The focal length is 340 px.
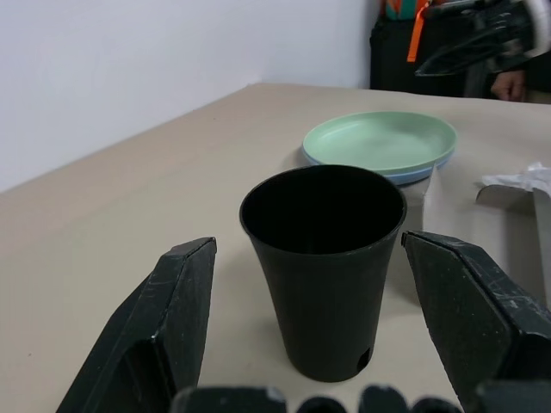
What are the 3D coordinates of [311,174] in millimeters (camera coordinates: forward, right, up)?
(204, 21, 20)

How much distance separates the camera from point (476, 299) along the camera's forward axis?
69 millimetres

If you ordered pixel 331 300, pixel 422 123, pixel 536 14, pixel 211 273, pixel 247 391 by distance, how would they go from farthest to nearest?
1. pixel 422 123
2. pixel 536 14
3. pixel 331 300
4. pixel 211 273
5. pixel 247 391

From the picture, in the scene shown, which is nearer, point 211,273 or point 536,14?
point 211,273

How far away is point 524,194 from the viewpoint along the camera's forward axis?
0.299m

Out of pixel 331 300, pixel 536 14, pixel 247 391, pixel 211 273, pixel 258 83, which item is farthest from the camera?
pixel 258 83

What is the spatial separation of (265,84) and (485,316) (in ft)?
2.562

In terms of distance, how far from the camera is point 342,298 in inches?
6.43

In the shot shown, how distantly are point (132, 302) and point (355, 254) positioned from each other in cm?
9.9

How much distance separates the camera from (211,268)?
10.0 centimetres

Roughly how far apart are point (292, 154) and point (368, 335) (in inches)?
12.90

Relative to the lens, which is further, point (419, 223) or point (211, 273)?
point (419, 223)

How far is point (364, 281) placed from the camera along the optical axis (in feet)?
0.525

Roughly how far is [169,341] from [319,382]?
0.168 m

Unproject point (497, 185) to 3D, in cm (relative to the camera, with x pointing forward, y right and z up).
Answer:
(30.9, 20.2, 2.1)

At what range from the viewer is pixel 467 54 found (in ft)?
1.106

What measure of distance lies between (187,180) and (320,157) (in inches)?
7.01

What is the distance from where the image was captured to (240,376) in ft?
0.680

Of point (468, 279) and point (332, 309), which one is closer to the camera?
point (468, 279)

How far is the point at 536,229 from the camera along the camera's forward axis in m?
0.284

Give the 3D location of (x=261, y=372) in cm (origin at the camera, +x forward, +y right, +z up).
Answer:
(20.9, -0.9, -10.2)

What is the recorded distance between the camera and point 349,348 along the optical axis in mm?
187
